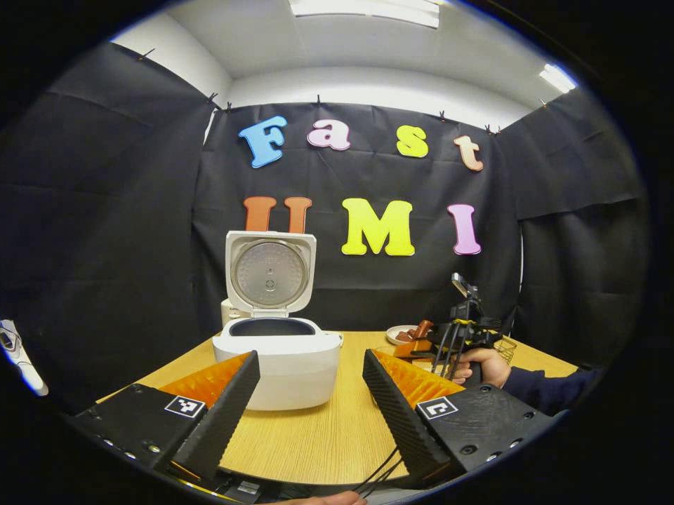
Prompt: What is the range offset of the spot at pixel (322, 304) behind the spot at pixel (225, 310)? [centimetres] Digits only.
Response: 32.5

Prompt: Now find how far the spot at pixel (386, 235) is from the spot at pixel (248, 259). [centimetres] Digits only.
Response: 64.8

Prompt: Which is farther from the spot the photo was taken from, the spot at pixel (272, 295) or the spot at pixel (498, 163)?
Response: spot at pixel (498, 163)

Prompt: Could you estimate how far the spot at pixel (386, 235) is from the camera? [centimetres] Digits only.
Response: 98.6

